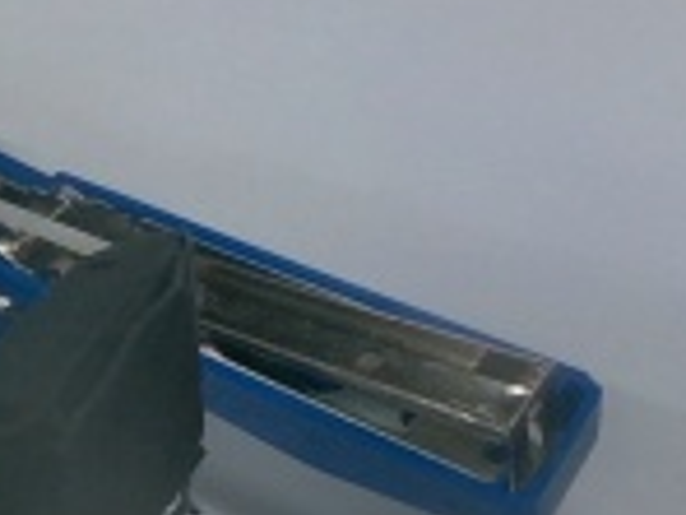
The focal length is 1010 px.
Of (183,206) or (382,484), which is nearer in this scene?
(382,484)

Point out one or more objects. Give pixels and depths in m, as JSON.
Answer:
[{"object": "stapler", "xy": [349, 359], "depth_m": 0.148}]

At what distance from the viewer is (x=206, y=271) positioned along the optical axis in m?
0.170

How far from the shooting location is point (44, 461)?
70mm

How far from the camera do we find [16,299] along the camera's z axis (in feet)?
0.604

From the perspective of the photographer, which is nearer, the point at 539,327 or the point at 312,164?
the point at 539,327

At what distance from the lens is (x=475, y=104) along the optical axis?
0.817ft

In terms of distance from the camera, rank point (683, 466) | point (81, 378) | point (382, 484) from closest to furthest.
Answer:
point (81, 378) < point (382, 484) < point (683, 466)

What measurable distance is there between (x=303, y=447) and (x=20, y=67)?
0.178 metres

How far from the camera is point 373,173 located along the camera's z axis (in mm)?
234

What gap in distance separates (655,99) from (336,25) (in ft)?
0.305

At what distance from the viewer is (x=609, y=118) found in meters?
0.238

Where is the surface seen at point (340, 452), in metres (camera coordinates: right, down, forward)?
(0.000, 0.028, 0.149)

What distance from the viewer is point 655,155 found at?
22.7 centimetres

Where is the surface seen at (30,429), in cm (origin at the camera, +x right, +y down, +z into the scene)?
(-2.1, 1.2, 7.0)

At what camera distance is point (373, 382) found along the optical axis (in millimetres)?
144

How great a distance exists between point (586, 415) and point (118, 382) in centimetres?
7.7

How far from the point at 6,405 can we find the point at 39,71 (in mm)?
228
